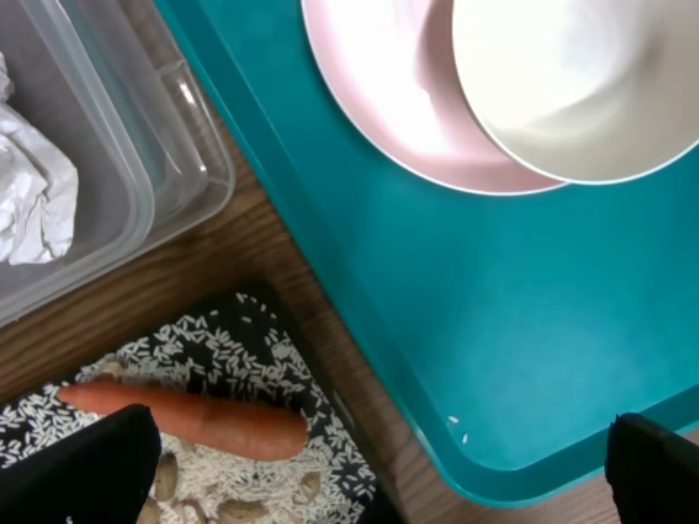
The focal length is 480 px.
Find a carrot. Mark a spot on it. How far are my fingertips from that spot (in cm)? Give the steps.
Where the fingertips would meet: pixel (380, 430), depth ≈ 9.5 cm
Carrot: pixel (258, 431), depth ≈ 24.5 cm
Forward = object depth - fingertip depth = 24.5 - 9.5 = 15.0 cm
Right of the fingertips ≈ -6.5 cm
Down from the fingertips ≈ 5.4 cm
Straight-line distance = √(forward² + right² + down²) = √(15.0² + (-6.5)² + 5.4²) = 17.2 cm
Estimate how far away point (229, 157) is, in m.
0.231
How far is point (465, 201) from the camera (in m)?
0.247
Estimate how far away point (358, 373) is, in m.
0.274
